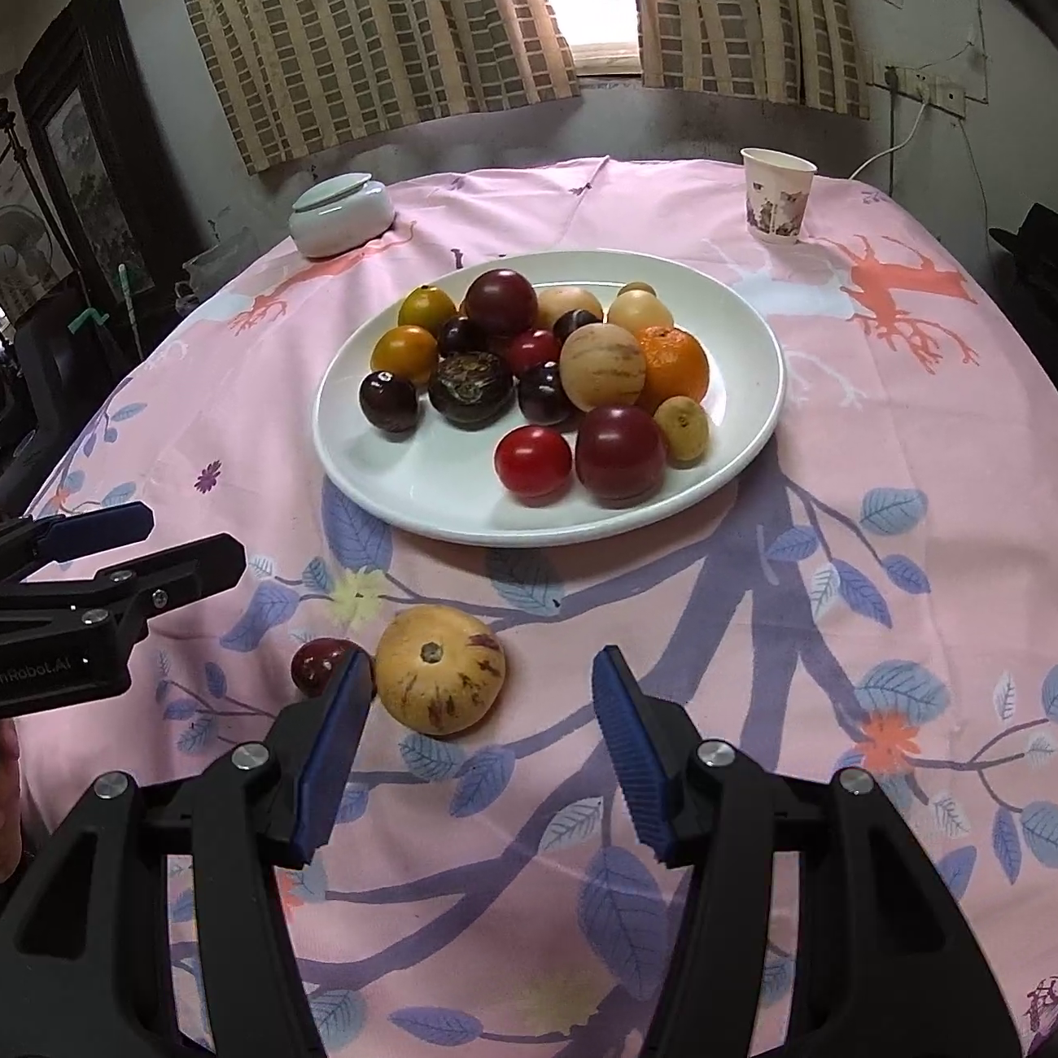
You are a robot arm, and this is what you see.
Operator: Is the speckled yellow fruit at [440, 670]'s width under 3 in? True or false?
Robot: true
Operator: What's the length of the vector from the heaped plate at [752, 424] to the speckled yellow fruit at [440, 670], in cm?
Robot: about 16.7 cm
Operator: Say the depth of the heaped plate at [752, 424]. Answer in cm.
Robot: about 19.7 cm
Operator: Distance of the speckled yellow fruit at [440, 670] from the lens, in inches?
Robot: about 6.3 in
